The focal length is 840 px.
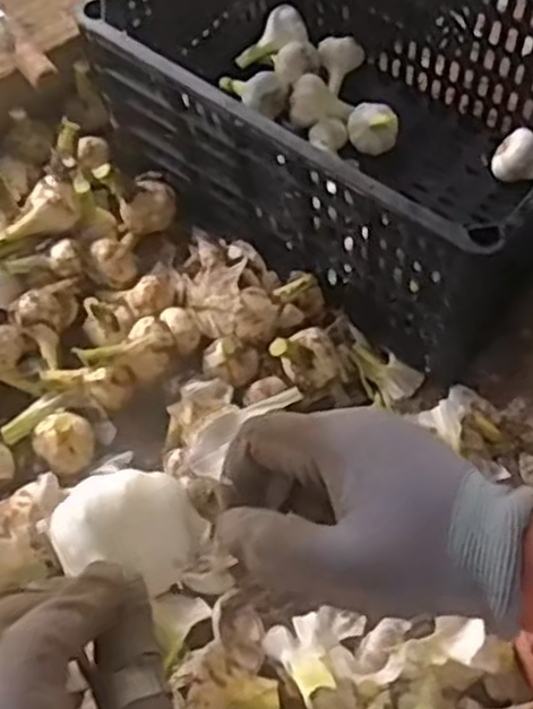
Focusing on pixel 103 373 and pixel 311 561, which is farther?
pixel 103 373

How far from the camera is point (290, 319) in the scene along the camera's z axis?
0.822 metres

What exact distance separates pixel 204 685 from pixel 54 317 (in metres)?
0.372

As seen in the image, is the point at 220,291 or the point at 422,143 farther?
the point at 422,143

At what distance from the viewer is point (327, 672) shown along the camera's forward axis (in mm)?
673

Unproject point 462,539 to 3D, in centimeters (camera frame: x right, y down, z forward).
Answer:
(7.2, 6.8, 30.4)

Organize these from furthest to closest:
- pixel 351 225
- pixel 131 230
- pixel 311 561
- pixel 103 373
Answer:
pixel 131 230, pixel 103 373, pixel 351 225, pixel 311 561

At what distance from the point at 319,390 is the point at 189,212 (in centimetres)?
24.3

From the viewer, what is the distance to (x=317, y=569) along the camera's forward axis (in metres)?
0.300

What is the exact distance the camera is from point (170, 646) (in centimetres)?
69.9

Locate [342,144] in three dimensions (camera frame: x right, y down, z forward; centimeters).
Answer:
(8.3, -22.9, 90.5)

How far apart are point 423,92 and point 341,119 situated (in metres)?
0.112

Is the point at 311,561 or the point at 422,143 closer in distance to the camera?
the point at 311,561

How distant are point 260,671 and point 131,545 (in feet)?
1.437

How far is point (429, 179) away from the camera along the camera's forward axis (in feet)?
2.975

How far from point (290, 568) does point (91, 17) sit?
61.1 centimetres

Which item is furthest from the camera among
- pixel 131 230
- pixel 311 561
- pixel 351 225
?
pixel 131 230

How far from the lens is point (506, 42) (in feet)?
2.665

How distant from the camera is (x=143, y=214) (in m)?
0.888

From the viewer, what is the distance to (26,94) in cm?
90.4

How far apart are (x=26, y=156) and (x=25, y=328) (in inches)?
8.98

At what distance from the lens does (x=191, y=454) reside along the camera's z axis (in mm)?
376

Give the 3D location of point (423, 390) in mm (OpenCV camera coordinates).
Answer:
(154, 35, 811)
